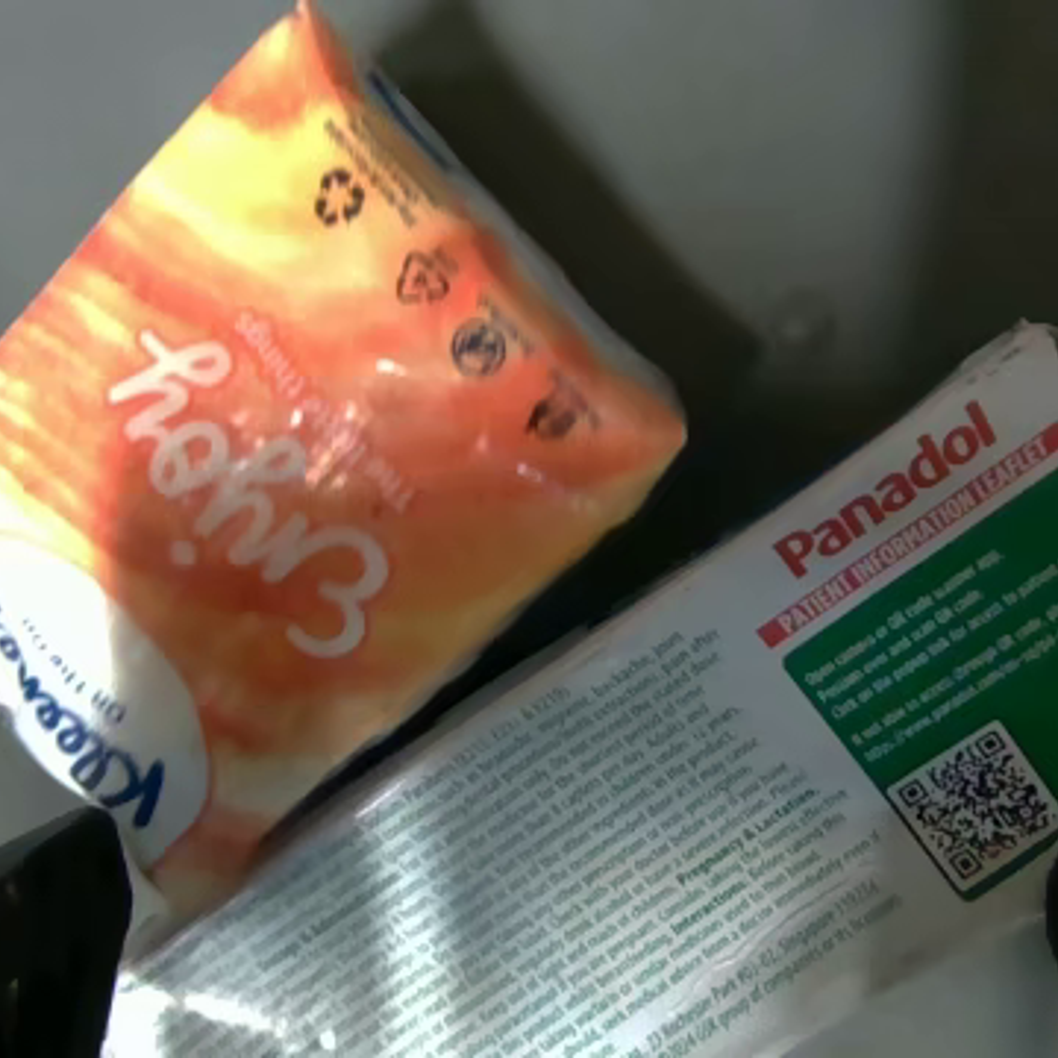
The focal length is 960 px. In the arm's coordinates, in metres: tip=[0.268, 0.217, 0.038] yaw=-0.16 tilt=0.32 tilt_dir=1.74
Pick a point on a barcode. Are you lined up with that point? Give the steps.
Barcode: pixel (977, 803)
Spot straight below the gripper: (608, 777)
Offset right in the picture ≈ 0.038 m
Offset up in the picture ≈ 0.008 m (as if seen from straight overhead; perspective puts the point's pixel below the landing spot)
Picture right, in the arm's axes = (cos(yaw), sin(yaw)) = (cos(-0.16), sin(-0.16)) = (0.987, -0.159)
Picture up, in the arm's axes = (-sin(yaw), cos(yaw)) = (0.159, 0.987)
Move = offset right · picture right + offset up · picture up = 0.038 · (0.987, -0.159) + 0.008 · (0.159, 0.987) = (0.039, 0.002) m
New position = tip + move = (0.268, 0.217) + (0.039, 0.002) = (0.307, 0.219) m
Length of the move = √(0.039² + 0.002²) = 0.039 m
Lined up (within 0.02 m)? 0.039 ≥ 0.02, so no
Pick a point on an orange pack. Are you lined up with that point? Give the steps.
Orange pack: pixel (304, 427)
Spot straight below the gripper: (608, 777)
Offset right in the picture ≈ -0.024 m
Offset up in the picture ≈ 0.044 m
Picture right, in the arm's axes = (cos(yaw), sin(yaw)) = (cos(-0.16), sin(-0.16)) = (0.987, -0.159)
Picture up, in the arm's axes = (-sin(yaw), cos(yaw)) = (0.159, 0.987)
Move = offset right · picture right + offset up · picture up = -0.024 · (0.987, -0.159) + 0.044 · (0.159, 0.987) = (-0.017, 0.047) m
New position = tip + move = (0.268, 0.217) + (-0.017, 0.047) = (0.251, 0.264) m
Length of the move = √((-0.017)² + 0.047²) = 0.050 m
Lined up (within 0.02 m)? 0.050 ≥ 0.02, so no
